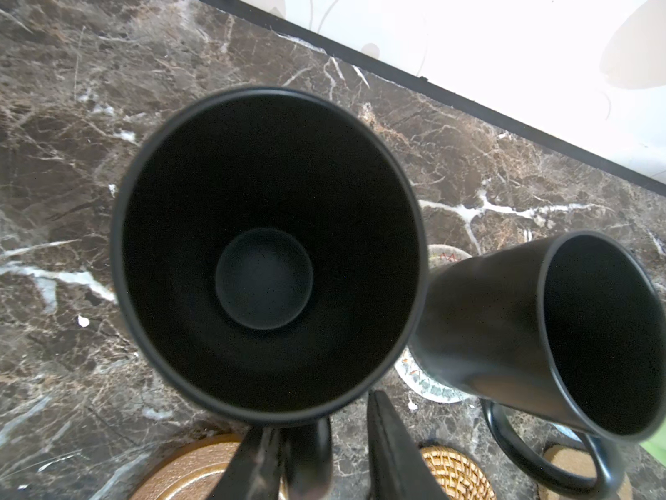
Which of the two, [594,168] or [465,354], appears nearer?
[465,354]

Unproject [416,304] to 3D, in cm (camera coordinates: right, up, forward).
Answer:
(2.5, -1.5, 8.5)

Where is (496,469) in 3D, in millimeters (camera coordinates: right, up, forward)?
(119, -150, 208)

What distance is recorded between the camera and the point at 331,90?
0.743 feet

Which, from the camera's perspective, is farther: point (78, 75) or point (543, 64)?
point (543, 64)

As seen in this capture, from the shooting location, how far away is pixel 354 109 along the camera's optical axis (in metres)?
0.230

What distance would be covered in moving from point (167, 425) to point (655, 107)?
49.1 centimetres

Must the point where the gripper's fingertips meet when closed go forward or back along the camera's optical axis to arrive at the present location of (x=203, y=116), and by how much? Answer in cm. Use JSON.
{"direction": "back", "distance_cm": 1.9}

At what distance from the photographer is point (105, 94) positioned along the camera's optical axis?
173mm

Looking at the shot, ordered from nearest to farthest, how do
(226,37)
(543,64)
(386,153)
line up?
(386,153) → (226,37) → (543,64)

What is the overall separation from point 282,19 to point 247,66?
71mm

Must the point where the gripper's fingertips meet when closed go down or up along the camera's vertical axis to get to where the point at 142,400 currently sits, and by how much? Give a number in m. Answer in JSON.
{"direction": "down", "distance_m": 0.026}

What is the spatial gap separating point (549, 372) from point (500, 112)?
29.1cm

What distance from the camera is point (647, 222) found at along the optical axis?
1.050 ft

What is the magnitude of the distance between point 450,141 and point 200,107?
0.236 meters

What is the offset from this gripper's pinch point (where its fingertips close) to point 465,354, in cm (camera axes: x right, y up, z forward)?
(7.3, -0.1, 5.6)

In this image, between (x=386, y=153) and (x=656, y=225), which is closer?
(x=386, y=153)

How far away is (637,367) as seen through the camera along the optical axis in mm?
132

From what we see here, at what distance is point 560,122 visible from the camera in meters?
0.319

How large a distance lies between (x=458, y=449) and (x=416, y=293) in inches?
7.00

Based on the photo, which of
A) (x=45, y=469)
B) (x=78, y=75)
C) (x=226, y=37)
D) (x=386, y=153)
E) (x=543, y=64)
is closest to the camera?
(x=386, y=153)

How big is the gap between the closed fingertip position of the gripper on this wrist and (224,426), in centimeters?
9.8

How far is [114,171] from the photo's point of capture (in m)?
0.166

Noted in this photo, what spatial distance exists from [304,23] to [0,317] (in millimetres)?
287

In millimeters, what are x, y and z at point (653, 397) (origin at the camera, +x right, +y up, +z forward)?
(137, -59, 124)

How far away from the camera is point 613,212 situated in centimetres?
30.6

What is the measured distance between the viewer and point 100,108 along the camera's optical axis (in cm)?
17.1
